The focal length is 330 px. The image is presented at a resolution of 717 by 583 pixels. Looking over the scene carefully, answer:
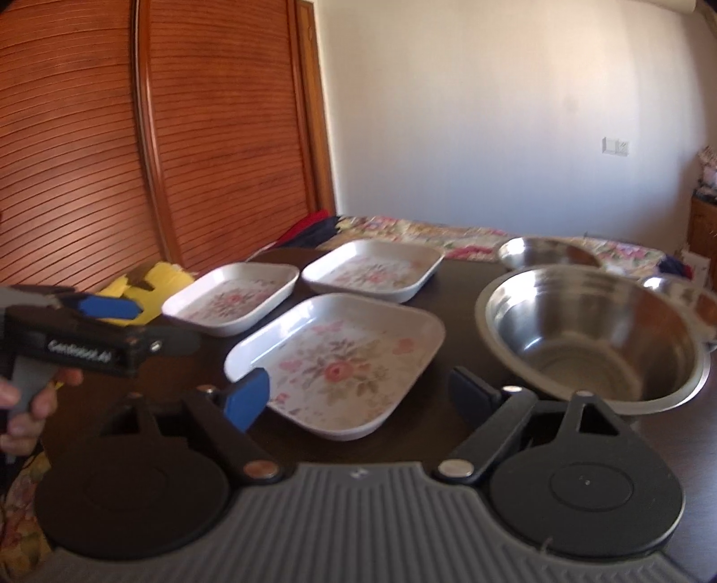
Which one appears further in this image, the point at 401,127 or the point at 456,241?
the point at 401,127

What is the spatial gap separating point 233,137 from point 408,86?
1400mm

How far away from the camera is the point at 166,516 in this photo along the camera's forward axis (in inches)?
1.50

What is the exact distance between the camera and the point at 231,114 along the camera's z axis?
89.7 centimetres

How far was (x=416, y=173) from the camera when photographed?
6.765 ft

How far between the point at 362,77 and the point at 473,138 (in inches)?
33.67

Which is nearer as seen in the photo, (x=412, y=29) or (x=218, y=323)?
(x=218, y=323)

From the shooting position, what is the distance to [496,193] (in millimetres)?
1884

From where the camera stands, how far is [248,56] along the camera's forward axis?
2.911ft

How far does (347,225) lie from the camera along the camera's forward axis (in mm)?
1428

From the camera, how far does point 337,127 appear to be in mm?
2139

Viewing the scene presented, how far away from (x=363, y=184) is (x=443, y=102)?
0.81 meters

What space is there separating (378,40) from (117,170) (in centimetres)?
190.2

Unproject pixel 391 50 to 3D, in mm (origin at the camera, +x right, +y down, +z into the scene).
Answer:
(198, -1598, 1725)

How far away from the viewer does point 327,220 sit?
4.467 feet

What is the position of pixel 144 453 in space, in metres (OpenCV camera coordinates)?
(-0.046, 0.034, 0.053)

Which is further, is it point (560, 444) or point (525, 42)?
point (525, 42)

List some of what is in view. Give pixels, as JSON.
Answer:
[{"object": "shiny steel bowl", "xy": [592, 332]}]
